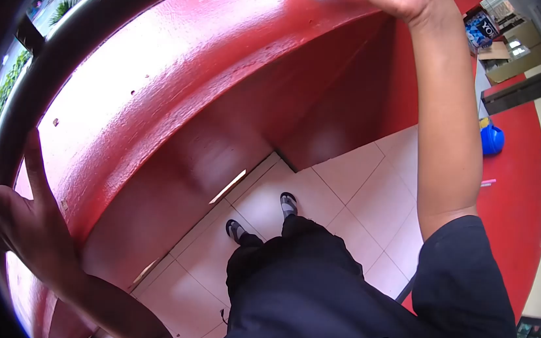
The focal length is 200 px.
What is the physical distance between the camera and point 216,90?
0.148m

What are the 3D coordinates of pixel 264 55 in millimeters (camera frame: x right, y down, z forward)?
(-8, -101, 160)

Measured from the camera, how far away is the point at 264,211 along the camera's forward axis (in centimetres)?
132.8

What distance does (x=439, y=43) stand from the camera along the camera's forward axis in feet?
0.322

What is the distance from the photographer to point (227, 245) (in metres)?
1.281

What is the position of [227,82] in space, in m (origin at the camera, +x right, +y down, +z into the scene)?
(-0.036, -0.070, 0.151)

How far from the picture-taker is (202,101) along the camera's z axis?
0.144 meters

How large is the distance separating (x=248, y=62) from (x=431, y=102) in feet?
0.571

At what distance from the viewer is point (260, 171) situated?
1.367 m

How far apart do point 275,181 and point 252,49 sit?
1243mm

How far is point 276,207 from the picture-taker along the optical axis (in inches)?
52.95

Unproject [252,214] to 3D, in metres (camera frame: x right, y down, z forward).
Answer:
(-0.119, 0.302, 1.311)

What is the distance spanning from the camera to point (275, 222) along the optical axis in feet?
4.306

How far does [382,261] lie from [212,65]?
177.2 centimetres

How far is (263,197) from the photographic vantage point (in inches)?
53.62
